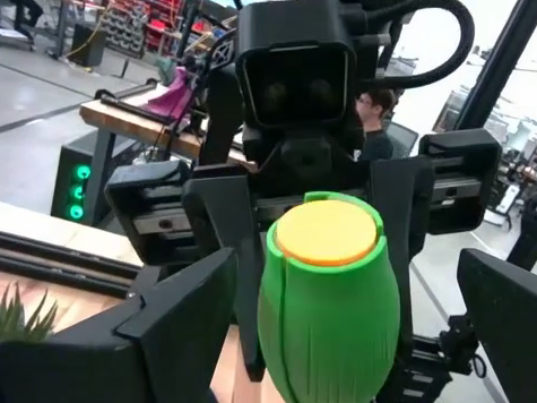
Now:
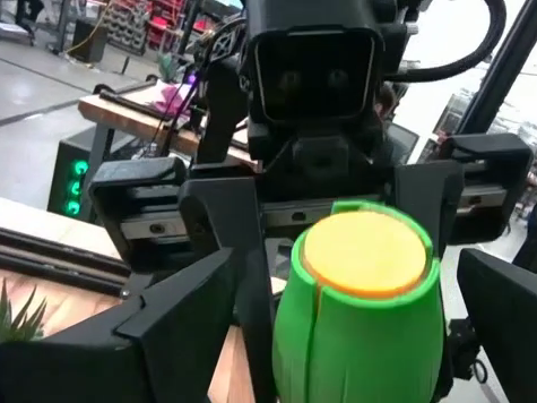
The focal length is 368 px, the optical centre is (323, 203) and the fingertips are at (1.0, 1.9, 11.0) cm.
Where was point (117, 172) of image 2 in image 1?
[129, 175]
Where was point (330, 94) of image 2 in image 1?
[313, 101]
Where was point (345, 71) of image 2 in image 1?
[325, 80]
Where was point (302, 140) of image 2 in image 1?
[289, 142]
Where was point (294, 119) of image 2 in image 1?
[283, 124]
